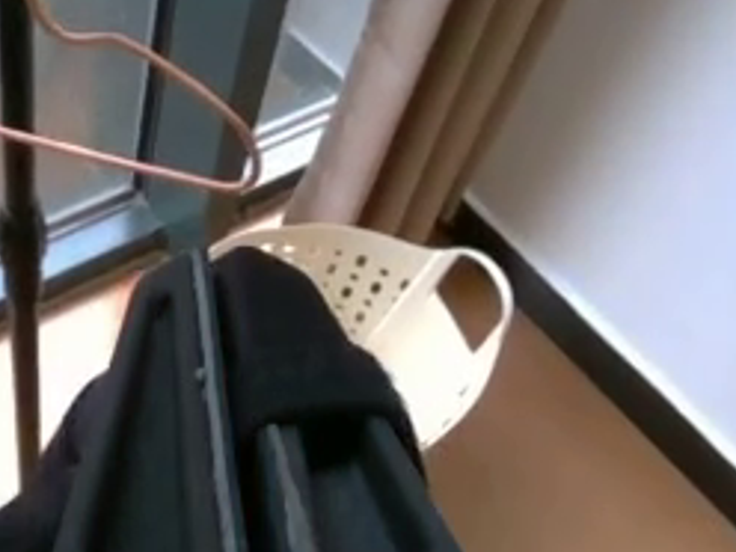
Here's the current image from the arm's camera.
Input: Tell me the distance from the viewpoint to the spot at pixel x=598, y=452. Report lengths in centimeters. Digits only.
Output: 168.0
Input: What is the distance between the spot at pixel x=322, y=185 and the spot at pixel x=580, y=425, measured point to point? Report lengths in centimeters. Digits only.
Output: 59.0
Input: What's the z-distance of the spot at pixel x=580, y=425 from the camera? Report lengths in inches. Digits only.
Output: 67.1
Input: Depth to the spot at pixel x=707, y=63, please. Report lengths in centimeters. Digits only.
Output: 141.3
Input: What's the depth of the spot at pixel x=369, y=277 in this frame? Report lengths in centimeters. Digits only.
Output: 142.1
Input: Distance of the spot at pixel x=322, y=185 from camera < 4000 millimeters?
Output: Yes.
